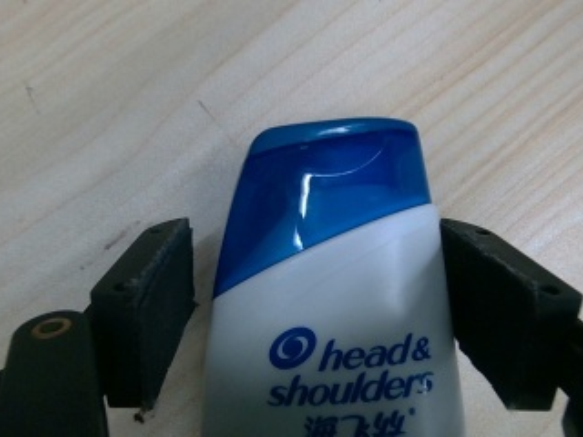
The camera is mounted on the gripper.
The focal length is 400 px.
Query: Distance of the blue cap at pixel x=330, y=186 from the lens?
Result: 8.3 centimeters
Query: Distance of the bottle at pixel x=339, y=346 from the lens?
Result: 7.8 centimeters
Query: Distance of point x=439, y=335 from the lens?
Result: 7.7 centimeters
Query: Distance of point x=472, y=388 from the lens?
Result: 11.4 centimeters
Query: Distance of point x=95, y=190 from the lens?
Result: 11.3 centimeters
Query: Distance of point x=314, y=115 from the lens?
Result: 12.0 centimeters
